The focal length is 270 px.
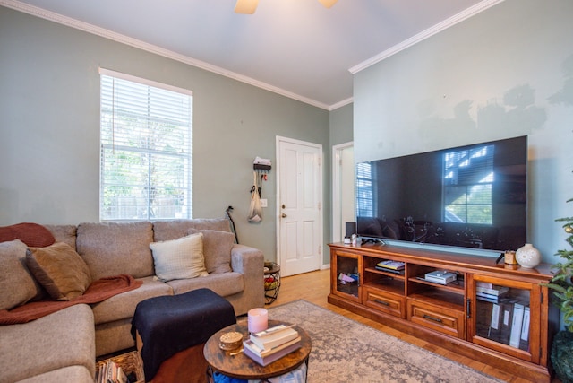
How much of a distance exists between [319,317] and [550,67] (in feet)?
9.23

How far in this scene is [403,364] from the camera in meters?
1.86

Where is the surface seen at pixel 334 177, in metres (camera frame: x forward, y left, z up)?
(4.67, -0.84, 0.25)

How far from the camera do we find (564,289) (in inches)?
61.0

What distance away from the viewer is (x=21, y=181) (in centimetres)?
235

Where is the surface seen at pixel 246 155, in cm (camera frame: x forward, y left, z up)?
(376, 56, 51)

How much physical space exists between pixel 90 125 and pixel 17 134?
55 centimetres

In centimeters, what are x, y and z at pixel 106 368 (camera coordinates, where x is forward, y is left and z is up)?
(139, 94, -92)

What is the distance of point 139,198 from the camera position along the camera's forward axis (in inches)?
115

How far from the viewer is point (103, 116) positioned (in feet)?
9.03

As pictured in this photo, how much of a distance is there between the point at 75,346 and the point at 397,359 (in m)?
1.97

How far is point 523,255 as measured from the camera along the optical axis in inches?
73.2

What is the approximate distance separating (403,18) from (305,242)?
10.5 ft

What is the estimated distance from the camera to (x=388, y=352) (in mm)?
2004

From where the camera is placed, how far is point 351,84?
3922 mm

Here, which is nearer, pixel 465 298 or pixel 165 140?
pixel 465 298

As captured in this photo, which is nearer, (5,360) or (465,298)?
(5,360)

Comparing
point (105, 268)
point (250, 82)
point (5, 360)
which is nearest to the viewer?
point (5, 360)

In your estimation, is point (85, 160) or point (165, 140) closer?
point (85, 160)

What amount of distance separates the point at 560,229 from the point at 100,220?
3949mm

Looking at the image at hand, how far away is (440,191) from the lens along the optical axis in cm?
237

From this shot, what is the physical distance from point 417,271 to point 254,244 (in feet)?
7.00

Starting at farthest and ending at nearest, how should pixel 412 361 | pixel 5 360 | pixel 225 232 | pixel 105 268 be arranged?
pixel 225 232 → pixel 105 268 → pixel 412 361 → pixel 5 360
